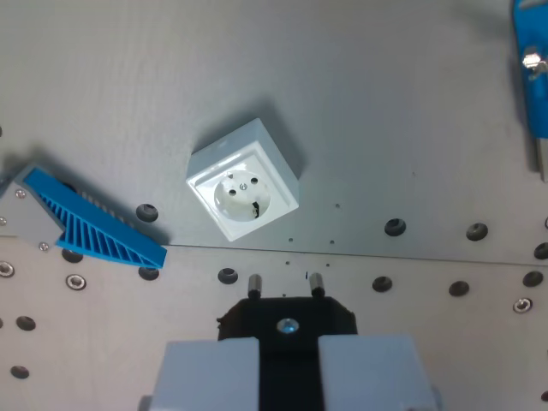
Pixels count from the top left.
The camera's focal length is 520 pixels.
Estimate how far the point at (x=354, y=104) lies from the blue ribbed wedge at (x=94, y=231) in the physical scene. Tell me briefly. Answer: 22.5 cm or so.
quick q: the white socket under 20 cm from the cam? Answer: No.
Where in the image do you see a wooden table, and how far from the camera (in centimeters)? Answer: I don't see any wooden table in this image.
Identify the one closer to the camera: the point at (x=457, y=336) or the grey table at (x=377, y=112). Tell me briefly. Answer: It looks like the grey table at (x=377, y=112) is nearer.
